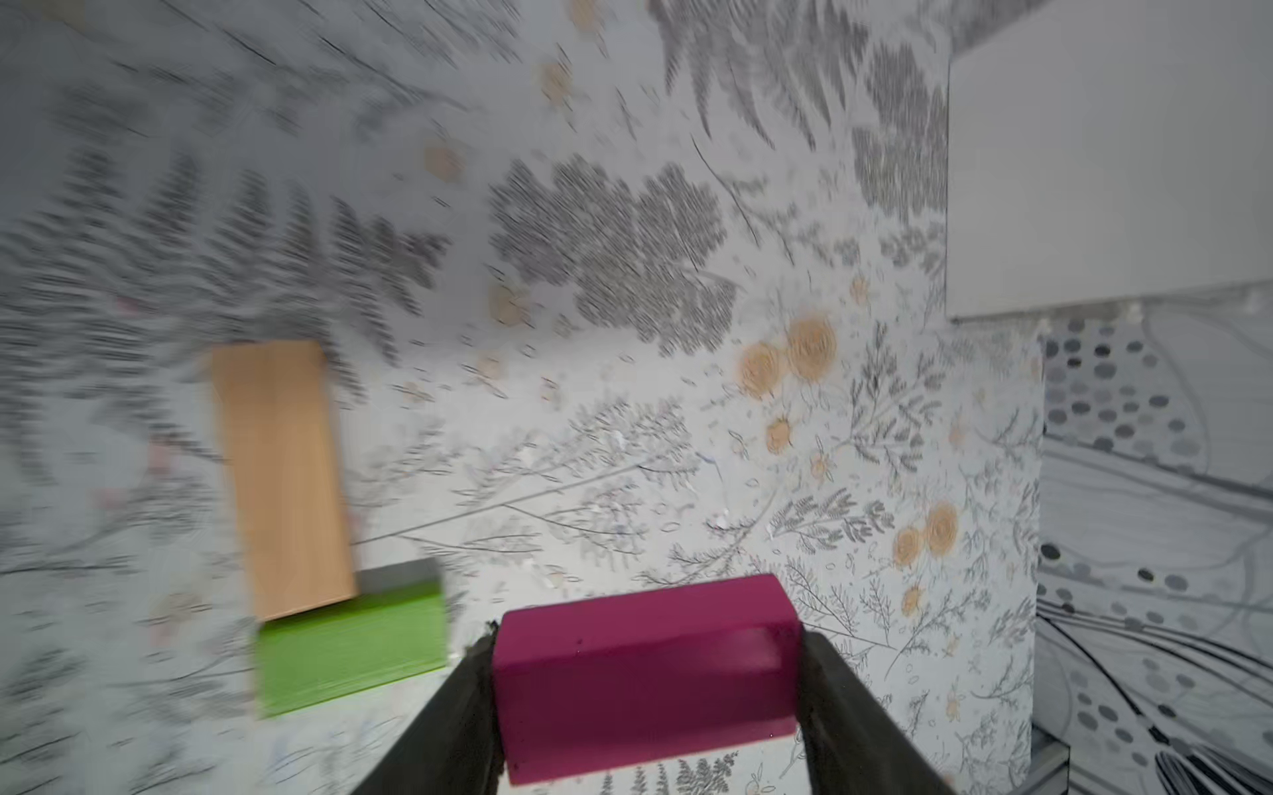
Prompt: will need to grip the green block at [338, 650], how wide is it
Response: 3.2 centimeters.

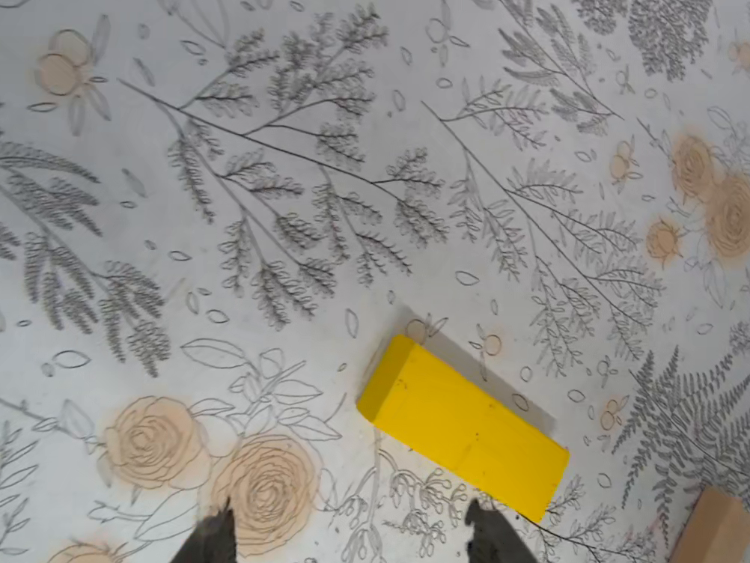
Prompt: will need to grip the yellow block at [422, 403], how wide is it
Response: 2.9 centimeters.

